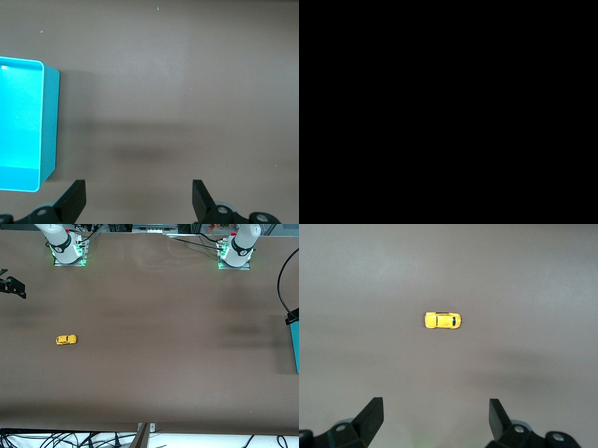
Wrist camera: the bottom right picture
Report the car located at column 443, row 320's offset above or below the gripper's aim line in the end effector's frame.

Nudge it 6.4 cm up.

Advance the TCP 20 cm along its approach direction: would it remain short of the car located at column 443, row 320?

yes

